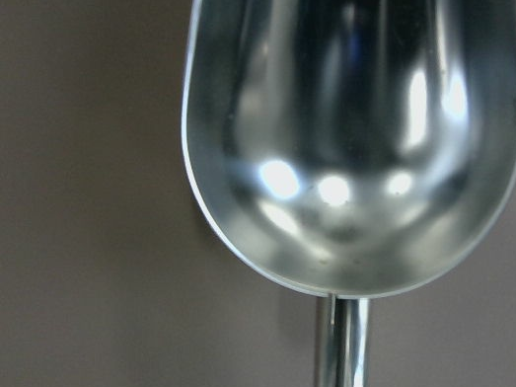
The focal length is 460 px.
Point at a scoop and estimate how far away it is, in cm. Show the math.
Location: (353, 114)
Edges: (192, 187), (510, 187)
Apparent size = 510 - 192 = 318 px
Real size ≈ 9.9 cm
Distance = focal length · real size / apparent size = 460 · 9.9 / 318 = 14.3 cm
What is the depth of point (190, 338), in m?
0.197
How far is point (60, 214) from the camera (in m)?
0.171
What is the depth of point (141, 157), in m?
0.165
